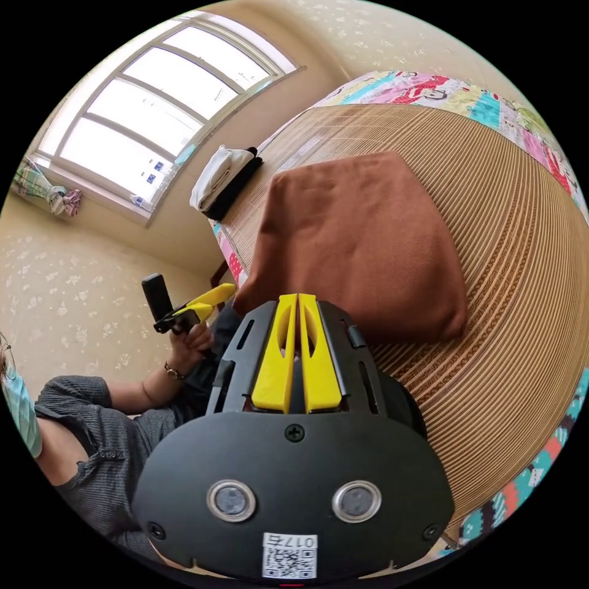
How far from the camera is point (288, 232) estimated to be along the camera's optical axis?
282 millimetres

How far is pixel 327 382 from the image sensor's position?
0.066 meters

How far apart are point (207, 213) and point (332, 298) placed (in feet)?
2.322

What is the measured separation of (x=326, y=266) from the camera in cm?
23.5

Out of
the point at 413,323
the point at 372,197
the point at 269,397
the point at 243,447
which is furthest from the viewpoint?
the point at 372,197

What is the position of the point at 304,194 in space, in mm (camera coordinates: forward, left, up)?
(282, -24, 195)

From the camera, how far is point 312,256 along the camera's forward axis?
0.251 metres

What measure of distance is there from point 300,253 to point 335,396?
23.3 centimetres

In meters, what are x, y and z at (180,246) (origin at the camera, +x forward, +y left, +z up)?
(1.337, 1.020, 0.490)

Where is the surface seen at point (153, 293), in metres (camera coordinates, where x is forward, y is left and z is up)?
(0.282, 0.283, 0.014)

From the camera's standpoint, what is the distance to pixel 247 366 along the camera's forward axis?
0.072 metres

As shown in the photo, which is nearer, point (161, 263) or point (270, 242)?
point (270, 242)

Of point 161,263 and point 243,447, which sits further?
point 161,263

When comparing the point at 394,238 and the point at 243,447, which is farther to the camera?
the point at 394,238

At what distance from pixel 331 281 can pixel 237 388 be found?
0.189 metres

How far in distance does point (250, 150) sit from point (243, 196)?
0.241 metres

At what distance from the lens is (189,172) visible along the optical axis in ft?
3.130

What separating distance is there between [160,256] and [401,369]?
1.798 m

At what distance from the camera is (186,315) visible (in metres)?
0.268

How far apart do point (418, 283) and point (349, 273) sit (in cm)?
8.9

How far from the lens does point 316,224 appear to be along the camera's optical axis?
26.3 centimetres

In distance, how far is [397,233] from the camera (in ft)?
0.646

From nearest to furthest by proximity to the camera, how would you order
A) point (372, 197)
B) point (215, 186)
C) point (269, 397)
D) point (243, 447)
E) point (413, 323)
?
point (243, 447), point (269, 397), point (413, 323), point (372, 197), point (215, 186)
